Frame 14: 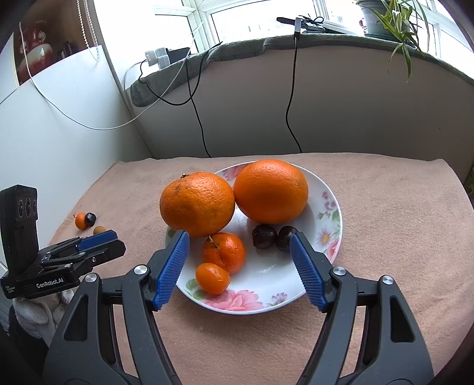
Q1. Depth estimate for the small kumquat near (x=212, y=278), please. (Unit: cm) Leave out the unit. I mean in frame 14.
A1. 12.3

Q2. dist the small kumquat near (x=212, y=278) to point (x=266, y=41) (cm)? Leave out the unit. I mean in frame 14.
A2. 38.3

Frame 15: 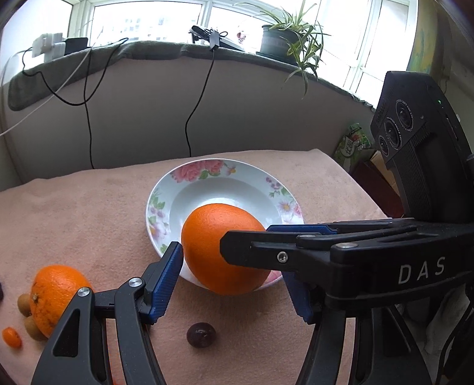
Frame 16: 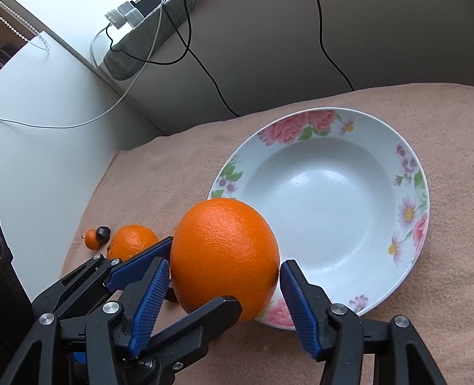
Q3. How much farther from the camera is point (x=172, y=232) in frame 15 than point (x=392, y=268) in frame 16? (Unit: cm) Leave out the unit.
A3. 7.4

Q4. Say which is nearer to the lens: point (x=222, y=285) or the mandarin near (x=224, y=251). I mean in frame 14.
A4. point (x=222, y=285)

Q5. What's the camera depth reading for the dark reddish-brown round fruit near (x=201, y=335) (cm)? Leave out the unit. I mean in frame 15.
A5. 11.1

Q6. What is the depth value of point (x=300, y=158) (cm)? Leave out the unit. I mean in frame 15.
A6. 39.8

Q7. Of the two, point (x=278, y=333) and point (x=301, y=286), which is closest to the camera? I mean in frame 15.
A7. point (x=301, y=286)

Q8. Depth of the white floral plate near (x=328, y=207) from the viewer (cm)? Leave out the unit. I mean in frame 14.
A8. 15.7

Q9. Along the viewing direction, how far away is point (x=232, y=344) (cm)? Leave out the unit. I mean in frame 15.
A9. 12.3

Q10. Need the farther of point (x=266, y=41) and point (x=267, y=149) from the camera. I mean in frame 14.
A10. point (x=267, y=149)

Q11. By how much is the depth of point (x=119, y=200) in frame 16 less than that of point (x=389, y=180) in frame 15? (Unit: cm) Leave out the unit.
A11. 22.1

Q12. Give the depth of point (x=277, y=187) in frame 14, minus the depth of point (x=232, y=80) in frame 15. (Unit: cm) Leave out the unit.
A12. -22.3

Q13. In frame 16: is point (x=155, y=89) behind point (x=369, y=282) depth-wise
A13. Yes.

